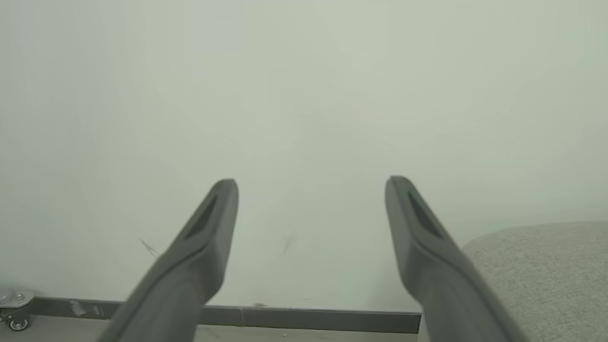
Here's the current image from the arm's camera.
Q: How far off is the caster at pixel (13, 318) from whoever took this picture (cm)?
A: The camera's distance to the caster at pixel (13, 318) comes out to 74.9 centimeters.
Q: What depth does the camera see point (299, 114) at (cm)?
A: Point (299, 114) is at a depth of 57.5 centimeters.
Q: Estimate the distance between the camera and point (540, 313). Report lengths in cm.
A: From the viewpoint of this photo, point (540, 313) is 27.7 centimeters away.
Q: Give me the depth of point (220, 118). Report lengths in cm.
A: The distance from the camera to point (220, 118) is 59.2 centimeters.
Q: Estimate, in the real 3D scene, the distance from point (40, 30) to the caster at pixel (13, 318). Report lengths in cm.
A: The segment joining point (40, 30) and the caster at pixel (13, 318) has a length of 59.8 centimeters.
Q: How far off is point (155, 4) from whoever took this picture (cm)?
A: From the viewpoint of this photo, point (155, 4) is 54.5 centimeters away.
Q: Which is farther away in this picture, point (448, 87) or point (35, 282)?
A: Of point (448, 87) and point (35, 282), the more remote from the camera is point (35, 282).
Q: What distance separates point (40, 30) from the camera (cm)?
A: Point (40, 30) sits 58.1 centimeters from the camera.
